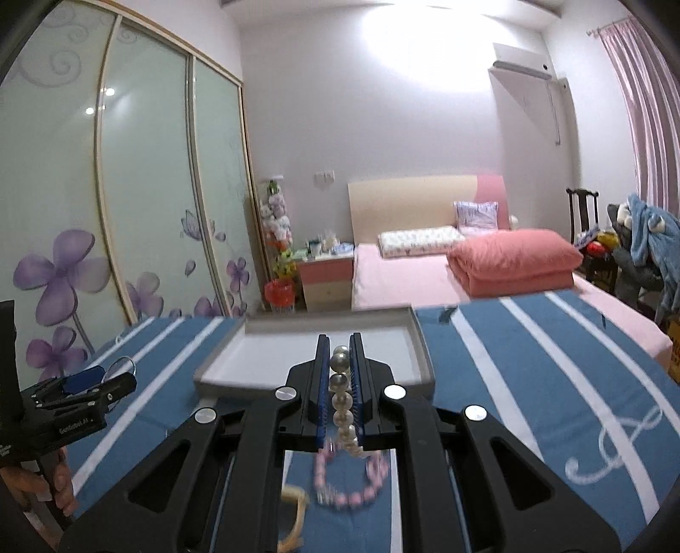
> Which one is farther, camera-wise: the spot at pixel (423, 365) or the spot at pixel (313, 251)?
spot at pixel (313, 251)
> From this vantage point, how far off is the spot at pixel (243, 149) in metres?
2.12
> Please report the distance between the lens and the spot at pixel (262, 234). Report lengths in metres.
2.37
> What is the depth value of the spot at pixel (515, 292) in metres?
1.07
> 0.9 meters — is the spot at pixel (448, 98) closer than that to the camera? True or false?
False.
